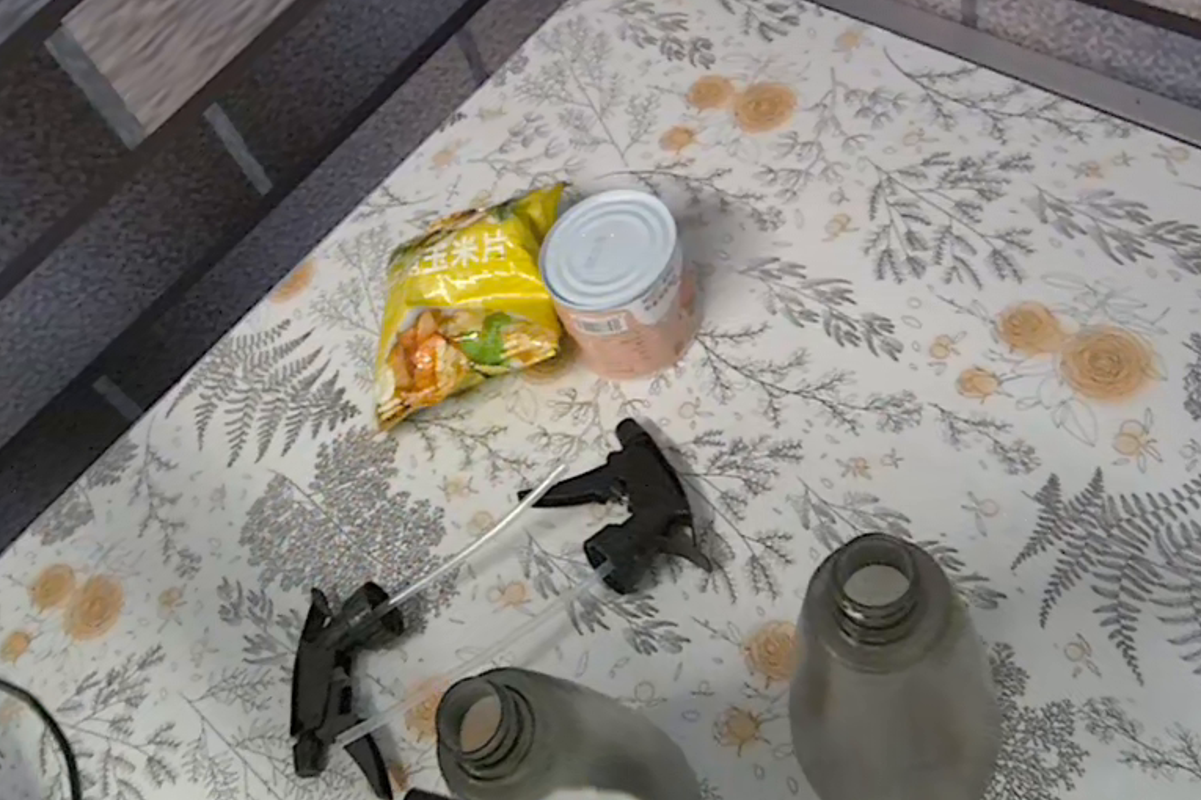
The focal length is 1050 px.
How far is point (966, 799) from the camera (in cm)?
41.6
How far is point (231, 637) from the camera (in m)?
0.581
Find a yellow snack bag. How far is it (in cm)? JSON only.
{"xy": [468, 323], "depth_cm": 58.1}
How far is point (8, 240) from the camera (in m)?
0.636
